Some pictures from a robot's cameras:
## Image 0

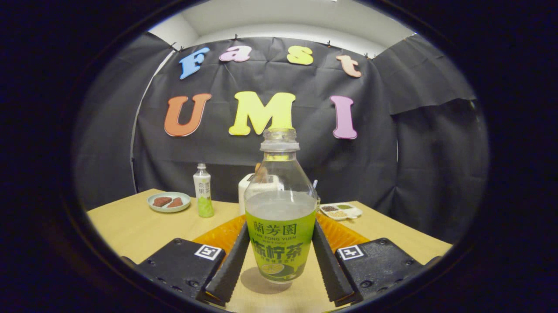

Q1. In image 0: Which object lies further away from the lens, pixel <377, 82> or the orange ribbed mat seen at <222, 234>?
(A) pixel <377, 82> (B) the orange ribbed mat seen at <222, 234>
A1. (A)

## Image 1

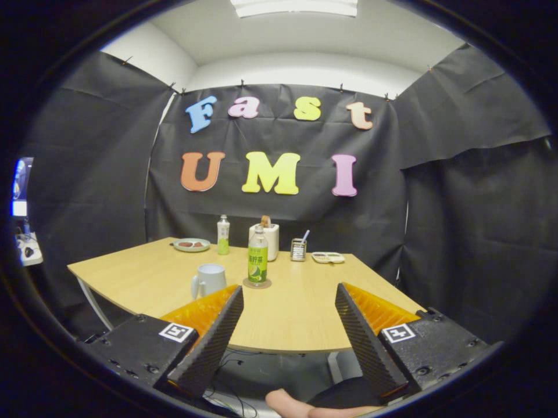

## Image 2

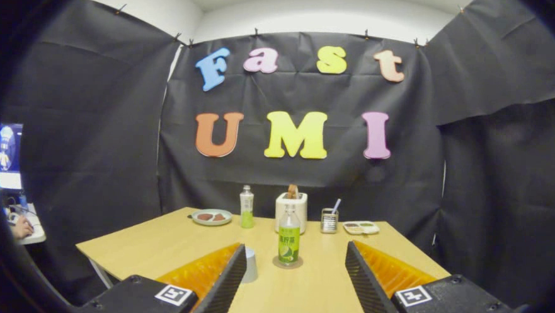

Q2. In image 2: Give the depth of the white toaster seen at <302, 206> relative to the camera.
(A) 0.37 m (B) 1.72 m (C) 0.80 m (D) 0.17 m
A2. (C)

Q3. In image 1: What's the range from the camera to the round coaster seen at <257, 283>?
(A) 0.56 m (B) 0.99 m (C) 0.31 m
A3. (A)

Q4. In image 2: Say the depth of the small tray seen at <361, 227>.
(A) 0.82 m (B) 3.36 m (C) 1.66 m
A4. (A)

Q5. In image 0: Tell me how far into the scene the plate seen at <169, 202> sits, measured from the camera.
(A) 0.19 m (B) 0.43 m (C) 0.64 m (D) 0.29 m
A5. (B)

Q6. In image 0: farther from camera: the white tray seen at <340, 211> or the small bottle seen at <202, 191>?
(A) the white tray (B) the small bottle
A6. (A)

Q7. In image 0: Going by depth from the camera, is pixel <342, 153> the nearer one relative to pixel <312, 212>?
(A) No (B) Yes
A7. (A)

